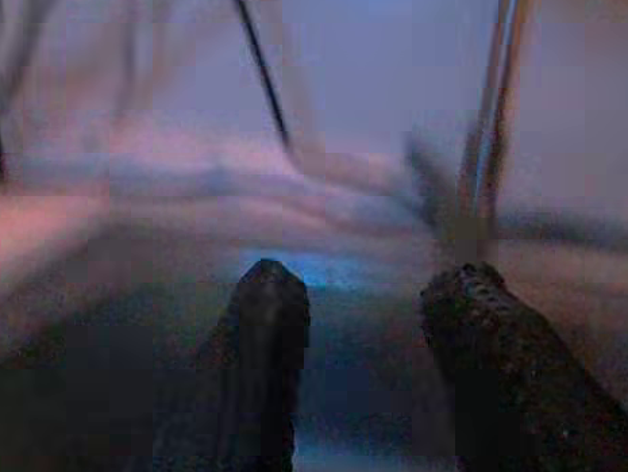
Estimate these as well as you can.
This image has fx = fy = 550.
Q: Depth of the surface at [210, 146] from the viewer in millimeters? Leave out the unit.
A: 444
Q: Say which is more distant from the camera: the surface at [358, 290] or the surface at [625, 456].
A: surface at [358, 290]
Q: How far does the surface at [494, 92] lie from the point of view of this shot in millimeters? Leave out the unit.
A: 332
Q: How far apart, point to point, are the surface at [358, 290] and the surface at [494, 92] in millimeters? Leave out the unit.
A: 150
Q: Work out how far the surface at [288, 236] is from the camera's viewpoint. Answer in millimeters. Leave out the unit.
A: 388
